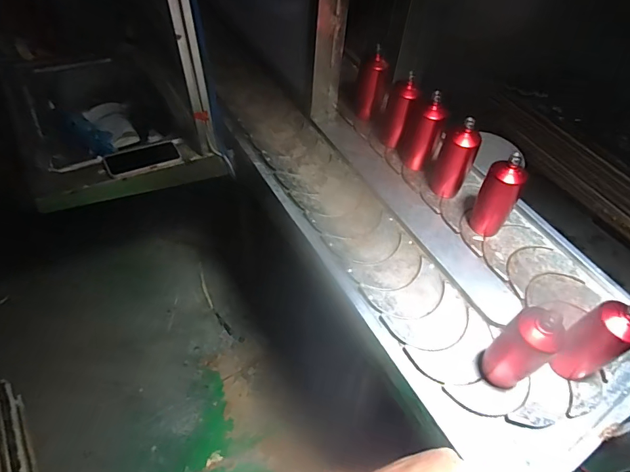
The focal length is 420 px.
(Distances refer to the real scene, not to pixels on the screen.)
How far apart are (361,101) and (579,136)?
1256 mm

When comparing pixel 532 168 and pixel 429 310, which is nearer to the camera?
pixel 429 310

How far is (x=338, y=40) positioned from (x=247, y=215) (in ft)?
2.29

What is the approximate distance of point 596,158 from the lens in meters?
1.78

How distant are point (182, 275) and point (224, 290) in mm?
158

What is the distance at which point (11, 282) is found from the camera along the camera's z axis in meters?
1.49

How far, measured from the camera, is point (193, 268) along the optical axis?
1.60 metres

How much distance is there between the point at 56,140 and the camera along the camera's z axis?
44.25 inches

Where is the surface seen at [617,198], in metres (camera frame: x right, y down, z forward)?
(1.308, -0.160, 1.727)

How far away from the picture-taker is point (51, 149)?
109.1cm

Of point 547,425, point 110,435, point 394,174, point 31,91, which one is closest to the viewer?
point 547,425

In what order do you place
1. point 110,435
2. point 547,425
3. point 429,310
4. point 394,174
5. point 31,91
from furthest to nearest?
1. point 110,435
2. point 31,91
3. point 394,174
4. point 429,310
5. point 547,425

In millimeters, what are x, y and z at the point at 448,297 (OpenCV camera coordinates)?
(273, 126, 841)

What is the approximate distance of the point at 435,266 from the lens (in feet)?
2.92

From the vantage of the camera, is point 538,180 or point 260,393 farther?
point 538,180

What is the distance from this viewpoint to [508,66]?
1.97 m

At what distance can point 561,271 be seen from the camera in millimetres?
897

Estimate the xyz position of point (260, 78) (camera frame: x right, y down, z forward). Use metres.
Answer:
(-0.164, -0.481, 1.313)

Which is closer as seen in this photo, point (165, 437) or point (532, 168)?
point (165, 437)

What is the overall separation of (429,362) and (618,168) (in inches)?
60.40

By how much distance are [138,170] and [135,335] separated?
69.6cm

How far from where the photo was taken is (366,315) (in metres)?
0.82

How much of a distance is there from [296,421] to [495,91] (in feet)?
5.78
